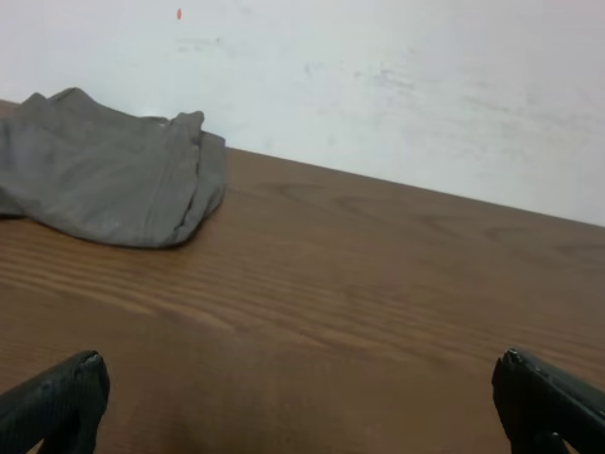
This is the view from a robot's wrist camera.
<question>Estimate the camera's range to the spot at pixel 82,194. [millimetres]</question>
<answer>393 mm</answer>
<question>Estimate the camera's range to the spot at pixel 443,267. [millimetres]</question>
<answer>444 mm</answer>
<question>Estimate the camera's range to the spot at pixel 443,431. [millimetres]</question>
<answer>278 mm</answer>
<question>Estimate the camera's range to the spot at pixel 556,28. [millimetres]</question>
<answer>493 mm</answer>
